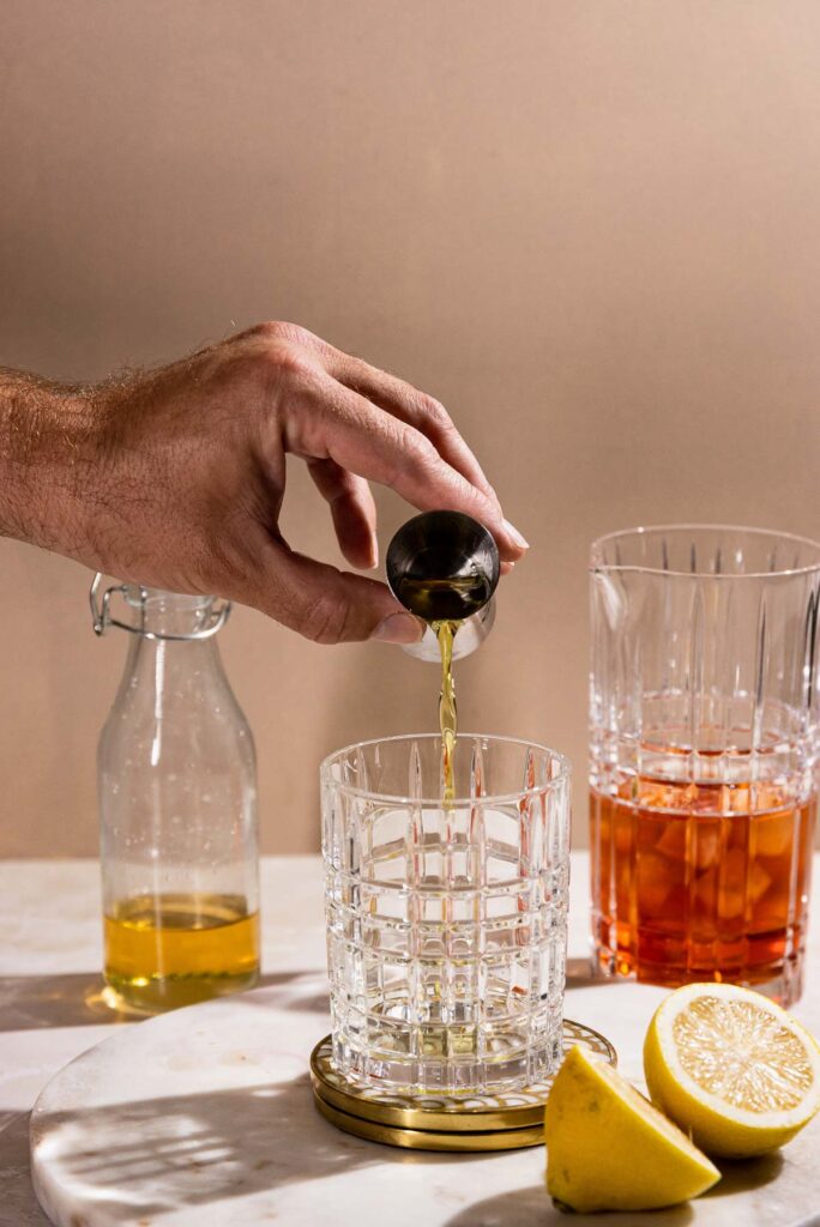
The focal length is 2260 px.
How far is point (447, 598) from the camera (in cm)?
76.3
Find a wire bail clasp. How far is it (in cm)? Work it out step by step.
Pixel: (110, 620)
Opposite edges: (89, 603), (221, 628)
Size in pixels = √((221 - 89)² + (628 - 603)²) = 134 px
True size ≈ 5.4 cm
Distance = focal length · true size / size in pixels = 2260 · 5.4 / 134 = 91.1 cm
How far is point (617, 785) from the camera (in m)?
0.909
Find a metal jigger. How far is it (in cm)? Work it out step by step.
Pixel: (445, 578)
Opposite edges: (433, 512), (458, 658)
Size in pixels = √((458 - 433)² + (658 - 512)²) = 148 px
True size ≈ 5.0 cm
Distance = focal length · true size / size in pixels = 2260 · 5.0 / 148 = 76.4 cm
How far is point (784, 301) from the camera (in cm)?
108.4
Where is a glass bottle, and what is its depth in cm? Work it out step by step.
Pixel: (175, 811)
Opposite edges: (168, 594), (184, 1003)
Size in pixels = √((184 - 168)² + (1003 - 594)²) = 409 px
True size ≈ 16.5 cm
Distance = focal length · true size / size in pixels = 2260 · 16.5 / 409 = 91.2 cm
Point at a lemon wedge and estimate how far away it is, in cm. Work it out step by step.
Pixel: (615, 1143)
Opposite edges: (550, 1092), (686, 1200)
Size in pixels = √((686 - 550)² + (1200 - 1092)²) = 174 px
True size ≈ 5.4 cm
Distance = focal length · true size / size in pixels = 2260 · 5.4 / 174 = 70.1 cm
